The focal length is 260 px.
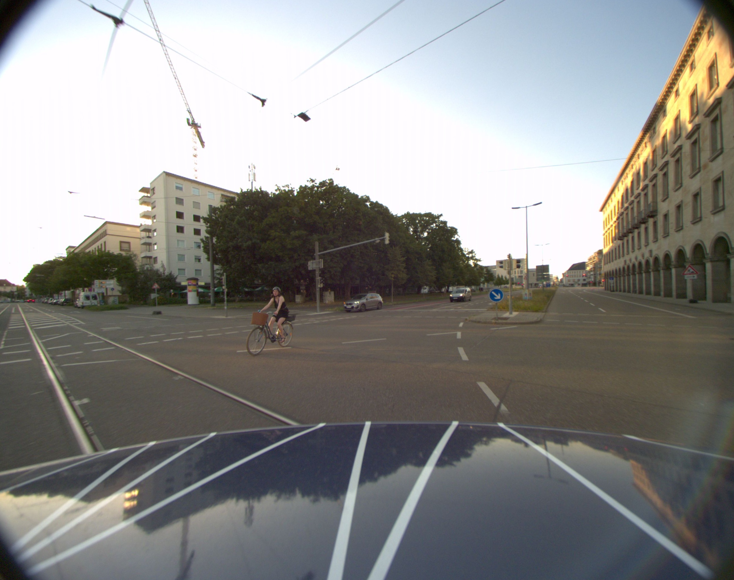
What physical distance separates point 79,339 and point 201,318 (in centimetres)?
1024

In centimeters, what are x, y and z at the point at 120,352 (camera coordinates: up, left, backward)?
(-184, 763, -793)

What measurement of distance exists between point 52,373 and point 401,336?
9.22 meters

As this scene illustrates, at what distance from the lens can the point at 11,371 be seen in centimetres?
603

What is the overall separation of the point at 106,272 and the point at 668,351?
190ft

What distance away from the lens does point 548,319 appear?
1325 cm

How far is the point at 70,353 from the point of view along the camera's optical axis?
792 cm

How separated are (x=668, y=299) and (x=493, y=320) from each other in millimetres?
27073

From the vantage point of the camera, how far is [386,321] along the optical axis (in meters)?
14.8

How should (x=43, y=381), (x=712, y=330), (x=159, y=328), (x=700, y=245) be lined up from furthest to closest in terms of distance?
1. (x=700, y=245)
2. (x=159, y=328)
3. (x=712, y=330)
4. (x=43, y=381)

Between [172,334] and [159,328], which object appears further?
[159,328]

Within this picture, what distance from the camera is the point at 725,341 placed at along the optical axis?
7888 mm

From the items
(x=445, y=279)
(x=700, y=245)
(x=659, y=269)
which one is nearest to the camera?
(x=700, y=245)

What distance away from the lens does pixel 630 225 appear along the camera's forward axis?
131 ft

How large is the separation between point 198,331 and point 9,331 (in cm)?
1049

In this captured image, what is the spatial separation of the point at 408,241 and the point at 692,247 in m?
27.8

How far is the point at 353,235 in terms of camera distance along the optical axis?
97.4ft

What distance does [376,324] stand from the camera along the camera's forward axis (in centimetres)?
1367

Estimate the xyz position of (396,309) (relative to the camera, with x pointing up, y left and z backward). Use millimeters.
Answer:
(-1569, -2560, -23587)

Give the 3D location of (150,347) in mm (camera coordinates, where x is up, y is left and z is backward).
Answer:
(-1804, 7154, -8456)

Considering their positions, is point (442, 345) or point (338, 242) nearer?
point (442, 345)

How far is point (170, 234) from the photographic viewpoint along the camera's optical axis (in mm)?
48473

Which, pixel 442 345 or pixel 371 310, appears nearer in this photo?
pixel 442 345
